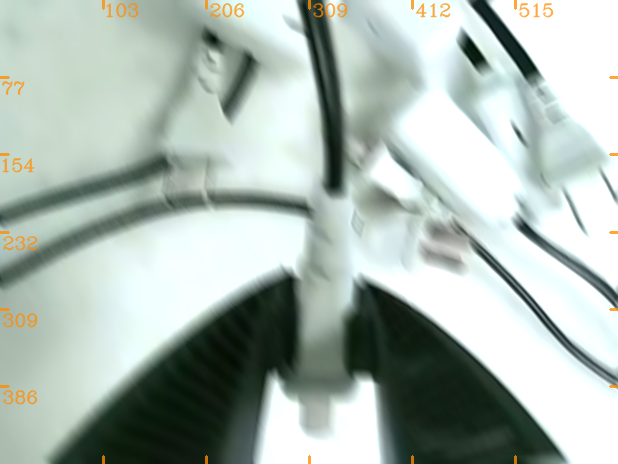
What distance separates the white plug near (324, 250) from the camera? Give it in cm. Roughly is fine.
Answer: 12
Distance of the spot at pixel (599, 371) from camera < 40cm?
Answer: Yes.
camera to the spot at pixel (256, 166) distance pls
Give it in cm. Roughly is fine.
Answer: 22
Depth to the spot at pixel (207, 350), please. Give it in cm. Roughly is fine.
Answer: 11
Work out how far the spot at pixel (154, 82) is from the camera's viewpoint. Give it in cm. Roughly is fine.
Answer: 22
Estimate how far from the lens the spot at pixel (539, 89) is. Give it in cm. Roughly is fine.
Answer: 21
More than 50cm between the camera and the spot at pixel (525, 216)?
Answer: No.
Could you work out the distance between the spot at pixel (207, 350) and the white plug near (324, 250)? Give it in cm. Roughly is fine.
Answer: 3
